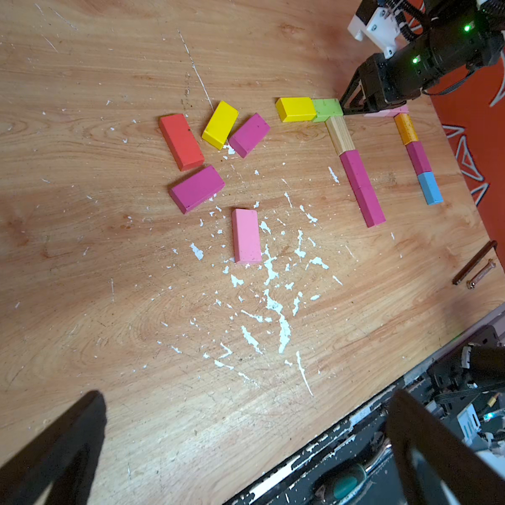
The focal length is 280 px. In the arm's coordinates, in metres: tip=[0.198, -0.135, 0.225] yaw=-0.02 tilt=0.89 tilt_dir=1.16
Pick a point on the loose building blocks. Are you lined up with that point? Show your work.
Loose building blocks: pixel (196, 188)
Where the gripper would land if it went straight down: (155, 367)
Offset right in the picture ≈ 0.025 m
Offset up in the picture ≈ 0.178 m
Picture right, in the arm's axes = (cos(yaw), sin(yaw)) = (cos(-0.02), sin(-0.02)) = (1.000, -0.020)
Picture up, in the arm's axes = (-sin(yaw), cos(yaw)) = (0.020, 1.000)
Move = offset right * picture right + offset up * picture up = 0.025 * (1.000, -0.020) + 0.178 * (0.020, 1.000) = (0.029, 0.177) m
Goal = tip + move = (0.198, -0.135) + (0.029, 0.177) = (0.227, 0.042) m
Distance to move = sqrt(0.029^2 + 0.177^2) = 0.179 m
Lined up (within 0.02 m)? 0.179 >= 0.02, so no
